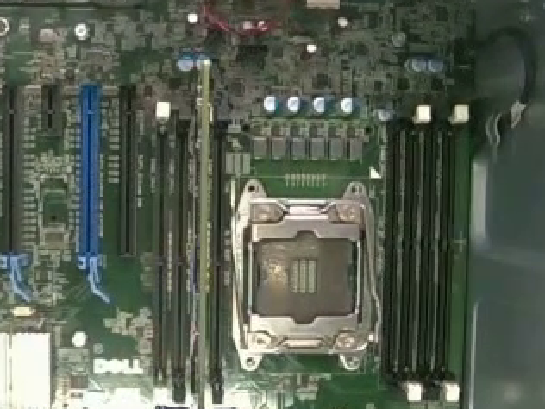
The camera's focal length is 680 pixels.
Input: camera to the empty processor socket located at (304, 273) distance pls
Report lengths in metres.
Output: 0.375
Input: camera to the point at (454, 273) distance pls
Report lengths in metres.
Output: 0.391
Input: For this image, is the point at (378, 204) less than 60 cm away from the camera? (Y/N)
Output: Y
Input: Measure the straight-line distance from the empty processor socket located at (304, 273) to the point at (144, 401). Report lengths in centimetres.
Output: 11.2
